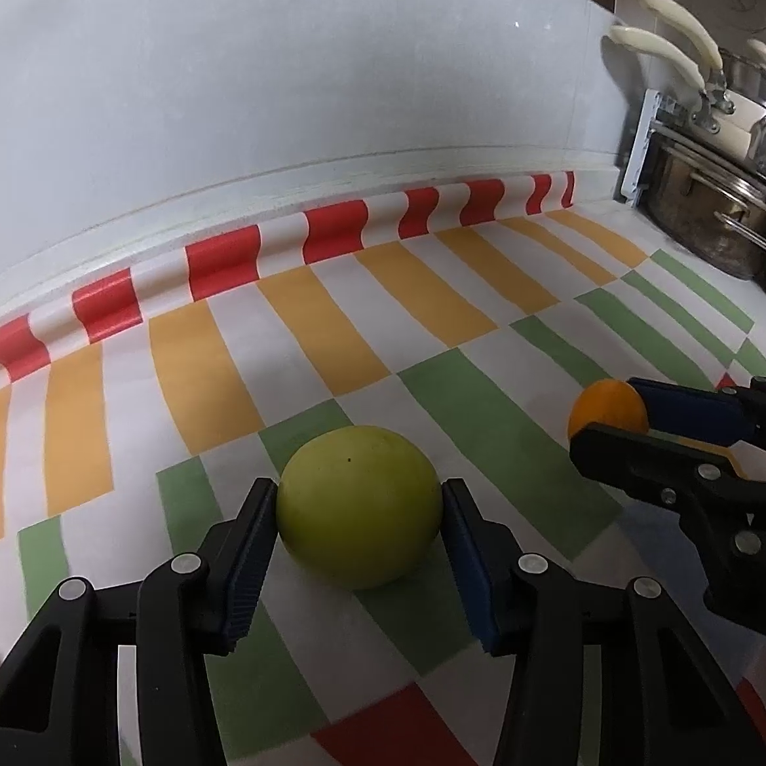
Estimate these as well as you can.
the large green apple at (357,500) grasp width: 4.6 centimetres.
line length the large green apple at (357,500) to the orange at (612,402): 9.2 centimetres.
